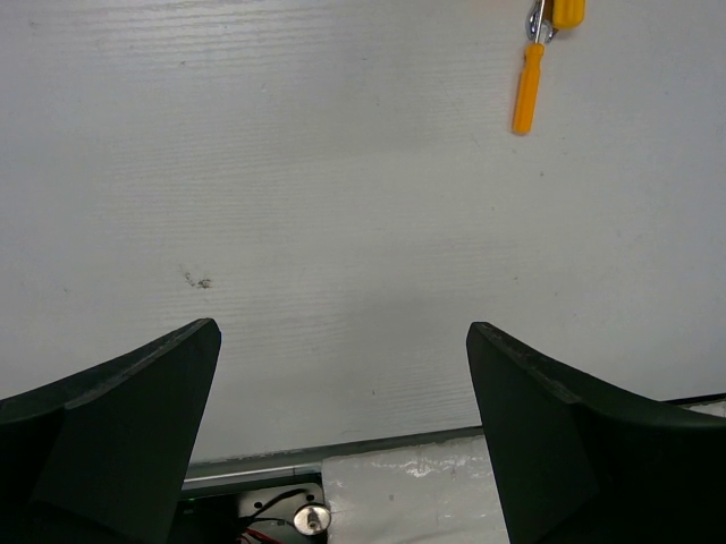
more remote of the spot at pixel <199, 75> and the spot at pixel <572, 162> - The spot at pixel <572, 162>.
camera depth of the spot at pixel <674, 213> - 0.31 meters.
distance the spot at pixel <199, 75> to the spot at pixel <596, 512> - 0.27 meters.
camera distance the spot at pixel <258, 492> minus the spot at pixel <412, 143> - 0.07 meters.
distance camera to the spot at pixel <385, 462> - 0.34 meters.
